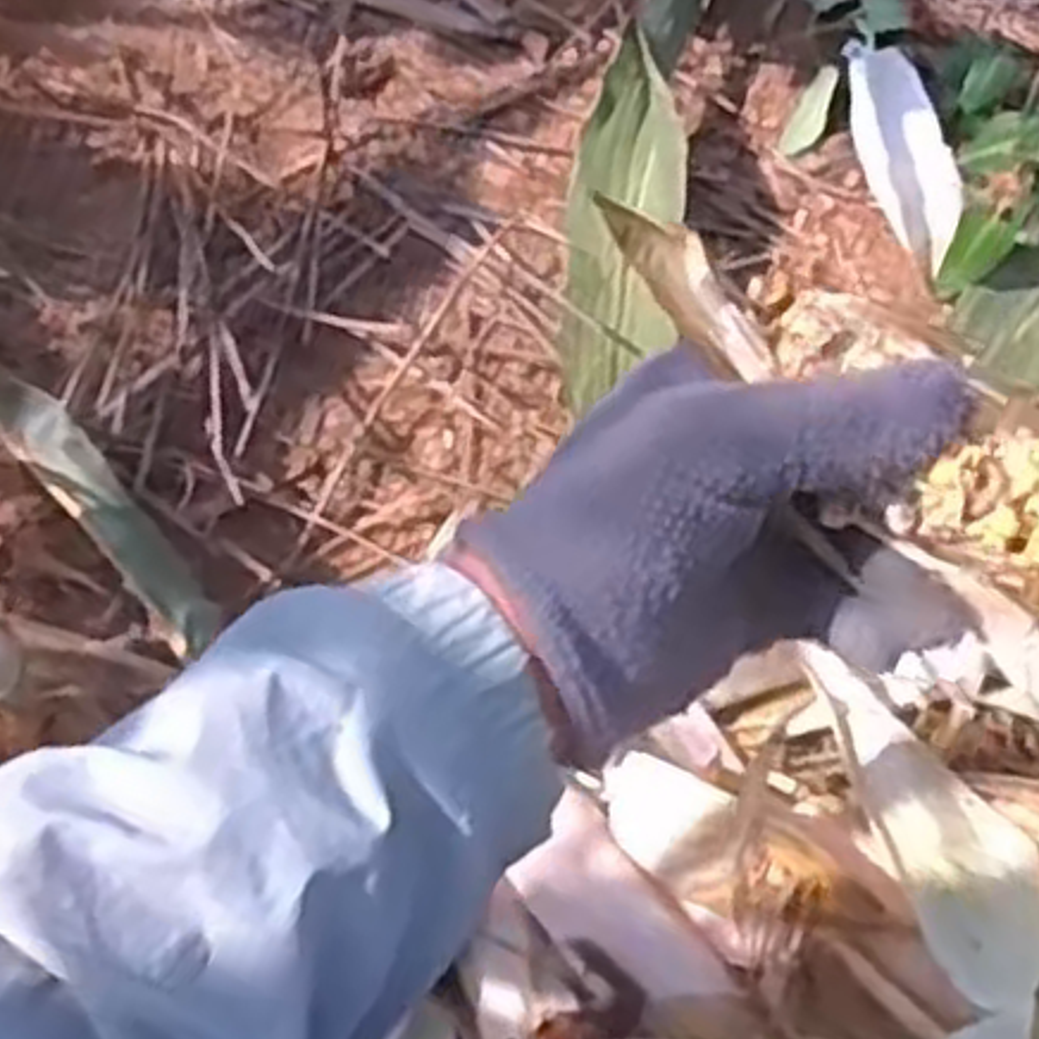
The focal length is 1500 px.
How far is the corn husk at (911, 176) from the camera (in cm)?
95.4
